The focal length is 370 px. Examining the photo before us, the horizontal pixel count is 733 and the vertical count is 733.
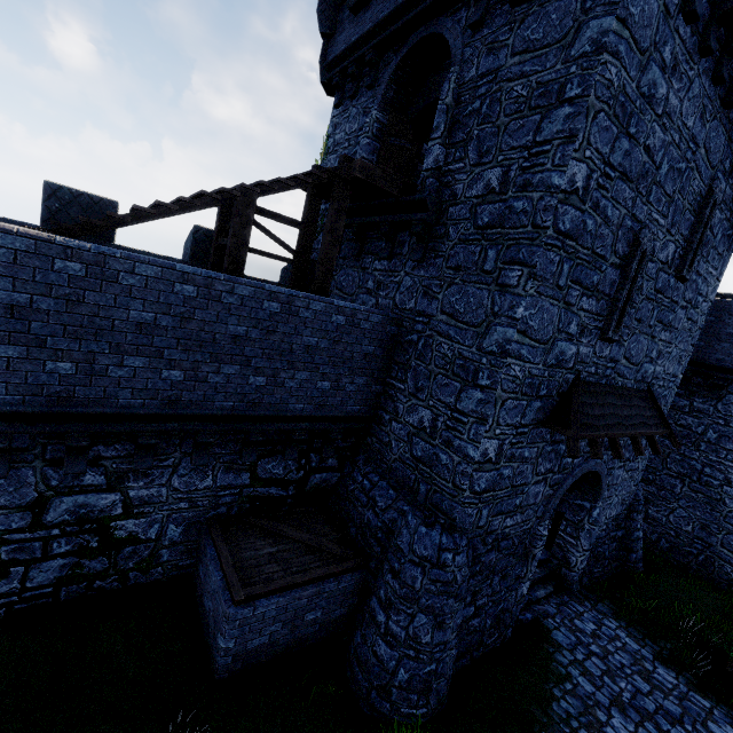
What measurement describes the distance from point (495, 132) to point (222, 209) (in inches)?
233

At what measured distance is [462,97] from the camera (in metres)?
7.92

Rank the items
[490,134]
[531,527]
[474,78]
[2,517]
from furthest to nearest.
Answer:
[531,527] > [474,78] > [490,134] > [2,517]

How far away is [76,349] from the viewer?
5551 mm

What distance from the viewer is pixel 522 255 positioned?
643 centimetres

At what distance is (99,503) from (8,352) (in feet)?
10.5

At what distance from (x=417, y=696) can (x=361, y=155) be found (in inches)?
502

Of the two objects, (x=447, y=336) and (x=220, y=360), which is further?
(x=447, y=336)

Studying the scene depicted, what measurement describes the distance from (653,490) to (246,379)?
18022 mm

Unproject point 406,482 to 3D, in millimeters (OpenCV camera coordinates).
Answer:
(888, 2612, 8234)

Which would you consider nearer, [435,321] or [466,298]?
[466,298]

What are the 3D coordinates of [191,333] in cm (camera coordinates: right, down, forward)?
(-304, -57, 638)

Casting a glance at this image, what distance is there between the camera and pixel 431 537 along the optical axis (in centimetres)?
695

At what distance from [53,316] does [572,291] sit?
8.60m

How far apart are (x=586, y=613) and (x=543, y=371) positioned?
8062 mm

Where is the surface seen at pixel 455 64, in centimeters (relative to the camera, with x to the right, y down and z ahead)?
(197, -668, 812)

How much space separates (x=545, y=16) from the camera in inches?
255

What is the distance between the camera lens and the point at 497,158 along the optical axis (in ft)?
23.1

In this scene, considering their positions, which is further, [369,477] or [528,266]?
[369,477]

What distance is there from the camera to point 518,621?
9453 millimetres

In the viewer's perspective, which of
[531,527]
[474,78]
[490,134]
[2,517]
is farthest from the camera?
[531,527]

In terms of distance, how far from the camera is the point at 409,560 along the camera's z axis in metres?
6.92

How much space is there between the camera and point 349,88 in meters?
12.0
